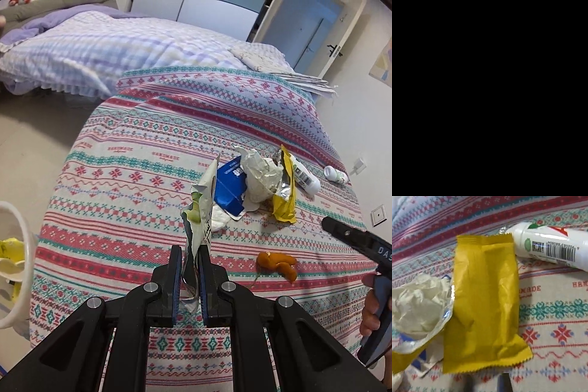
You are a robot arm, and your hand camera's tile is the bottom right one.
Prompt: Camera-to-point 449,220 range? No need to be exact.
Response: It's 31 cm away.

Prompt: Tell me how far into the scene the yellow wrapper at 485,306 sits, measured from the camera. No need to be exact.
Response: 17 cm or so.

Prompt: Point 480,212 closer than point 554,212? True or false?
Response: False

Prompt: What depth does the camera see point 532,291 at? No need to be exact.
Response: I'd say 21 cm.

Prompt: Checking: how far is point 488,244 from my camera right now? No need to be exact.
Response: Approximately 15 cm.

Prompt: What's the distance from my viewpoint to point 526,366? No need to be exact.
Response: The depth is 17 cm.

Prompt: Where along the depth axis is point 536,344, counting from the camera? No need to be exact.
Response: 17 cm or so.

